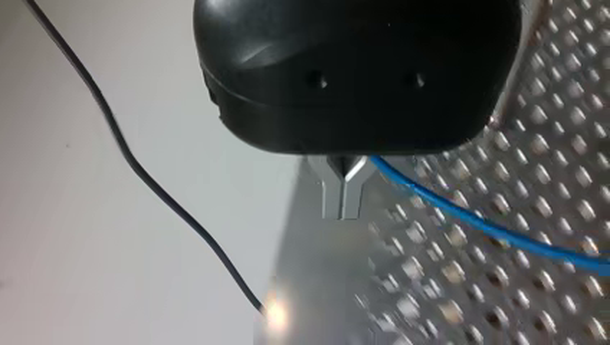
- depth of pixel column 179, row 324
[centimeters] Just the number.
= 23.4
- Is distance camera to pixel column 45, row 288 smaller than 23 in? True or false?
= true
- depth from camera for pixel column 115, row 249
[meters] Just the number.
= 0.263
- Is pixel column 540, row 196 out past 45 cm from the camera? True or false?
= false
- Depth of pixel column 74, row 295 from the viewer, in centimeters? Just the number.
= 25.4
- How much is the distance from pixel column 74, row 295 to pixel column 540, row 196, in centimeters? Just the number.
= 26.4
